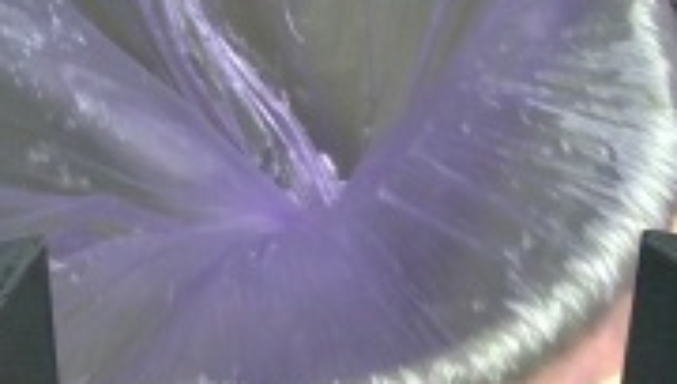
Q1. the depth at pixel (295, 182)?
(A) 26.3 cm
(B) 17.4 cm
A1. A

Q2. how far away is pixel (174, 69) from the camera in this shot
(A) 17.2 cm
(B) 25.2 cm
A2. B

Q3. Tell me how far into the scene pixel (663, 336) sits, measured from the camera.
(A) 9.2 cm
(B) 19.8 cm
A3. A

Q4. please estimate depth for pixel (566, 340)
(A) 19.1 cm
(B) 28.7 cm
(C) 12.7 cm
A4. C

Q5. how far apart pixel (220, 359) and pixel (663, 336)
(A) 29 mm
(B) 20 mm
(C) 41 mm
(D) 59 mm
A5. D

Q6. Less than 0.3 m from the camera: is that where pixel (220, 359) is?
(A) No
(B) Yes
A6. B

